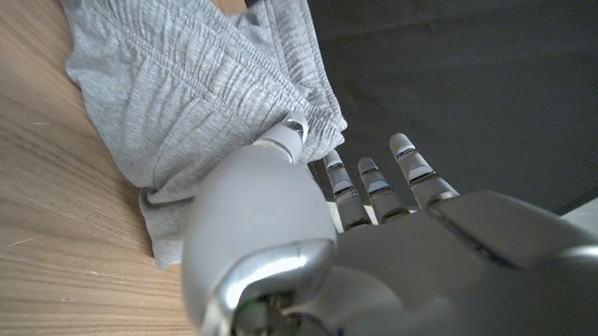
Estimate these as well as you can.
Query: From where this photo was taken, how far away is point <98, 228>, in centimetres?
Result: I'd say 20.6 centimetres.
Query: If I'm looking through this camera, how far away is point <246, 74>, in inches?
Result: Depth: 5.1 inches.
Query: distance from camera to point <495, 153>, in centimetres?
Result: 52.3 centimetres, roughly.
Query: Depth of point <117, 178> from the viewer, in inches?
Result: About 8.6 inches from the camera.
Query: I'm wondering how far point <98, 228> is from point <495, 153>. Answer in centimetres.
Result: I'd say 77.0 centimetres.
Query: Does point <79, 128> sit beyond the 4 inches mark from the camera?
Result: yep
